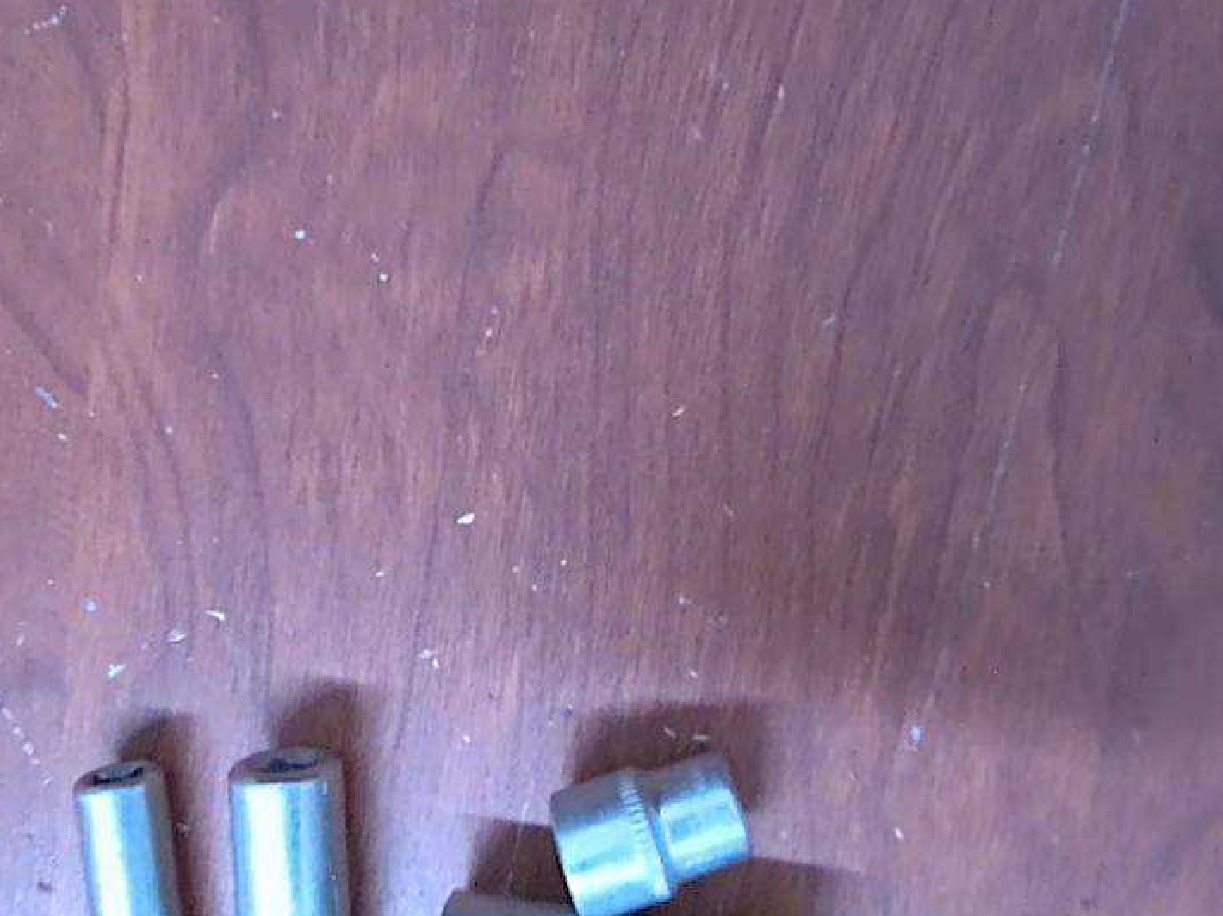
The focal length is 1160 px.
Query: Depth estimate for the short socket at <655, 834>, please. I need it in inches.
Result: 5.4
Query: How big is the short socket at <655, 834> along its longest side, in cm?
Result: 2.2
